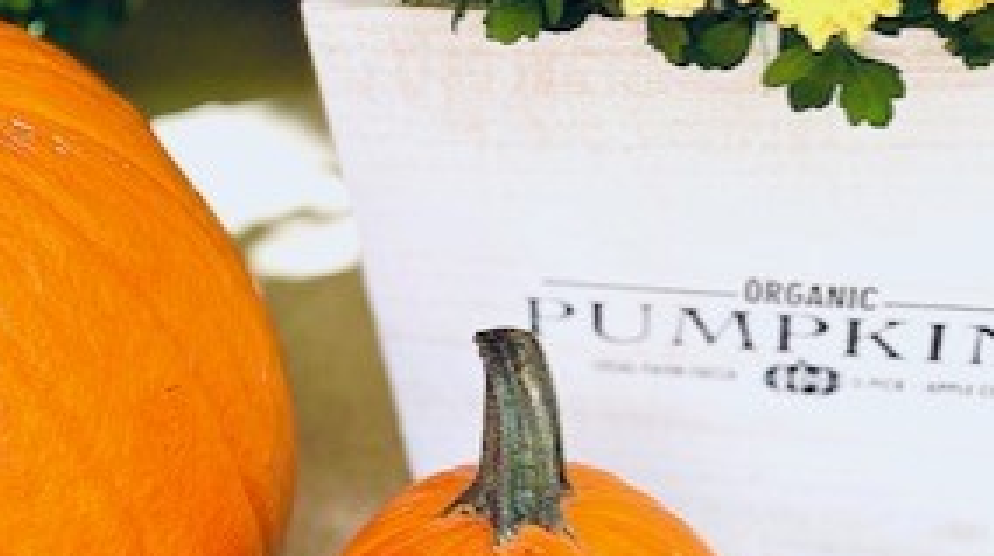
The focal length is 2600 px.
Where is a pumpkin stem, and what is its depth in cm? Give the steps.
Position in the image: (516, 438)
Edges: (516, 330), (516, 533)
Apparent span = 533 − 330 = 203 px
Actual span ≈ 5.9 cm
Depth = focal length × actual span / apparent span = 2600 × 5.9 / 203 = 75.6 cm
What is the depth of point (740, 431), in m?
0.898
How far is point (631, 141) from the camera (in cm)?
83.0
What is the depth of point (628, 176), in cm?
83.8
